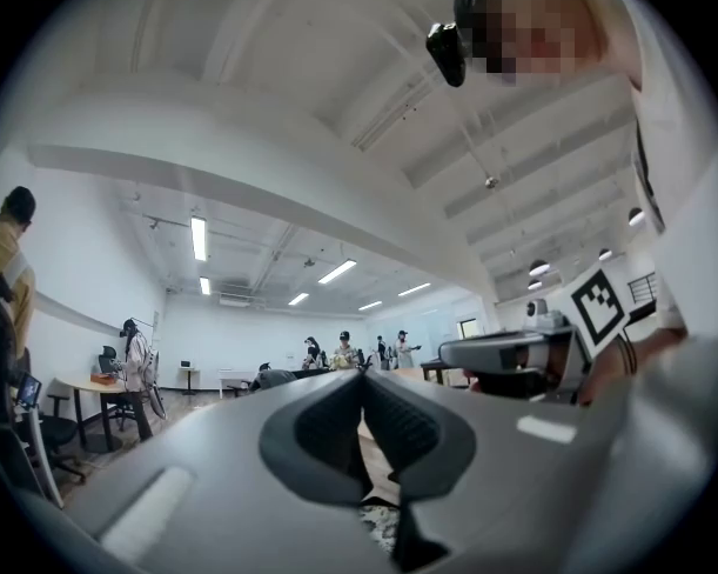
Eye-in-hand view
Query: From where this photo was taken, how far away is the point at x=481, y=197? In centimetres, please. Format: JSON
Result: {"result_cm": 289.0}
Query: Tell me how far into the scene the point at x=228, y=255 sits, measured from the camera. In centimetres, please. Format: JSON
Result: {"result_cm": 362.6}
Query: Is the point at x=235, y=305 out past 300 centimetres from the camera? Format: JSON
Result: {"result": true}
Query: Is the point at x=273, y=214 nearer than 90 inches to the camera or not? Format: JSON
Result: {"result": true}
